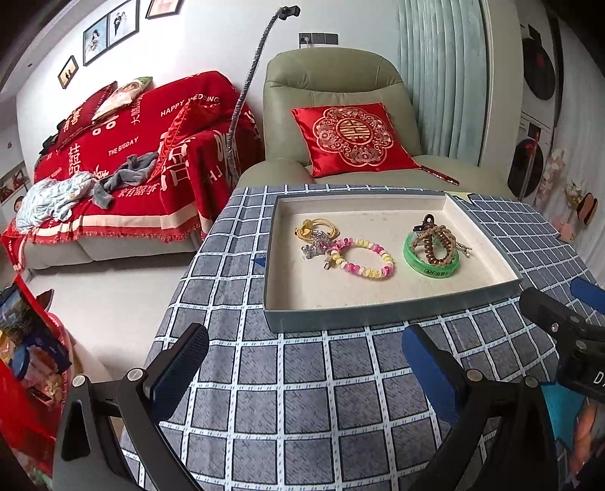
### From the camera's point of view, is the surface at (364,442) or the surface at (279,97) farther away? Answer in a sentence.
Between the surface at (279,97) and the surface at (364,442), the more distant from the lens is the surface at (279,97).

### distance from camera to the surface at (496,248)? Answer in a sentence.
Along the camera's viewing axis, the surface at (496,248) is 231 mm out.

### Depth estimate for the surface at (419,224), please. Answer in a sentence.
From the viewpoint of this photo, the surface at (419,224) is 322 mm away.

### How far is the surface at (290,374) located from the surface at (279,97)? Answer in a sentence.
Measured in 3D, the distance from the surface at (290,374) to the surface at (279,97) is 1101 mm.

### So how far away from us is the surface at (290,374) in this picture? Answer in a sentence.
The surface at (290,374) is at a depth of 174 mm.

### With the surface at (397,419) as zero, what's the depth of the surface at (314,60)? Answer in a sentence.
From the viewpoint, the surface at (314,60) is farther than the surface at (397,419) by approximately 684 mm.

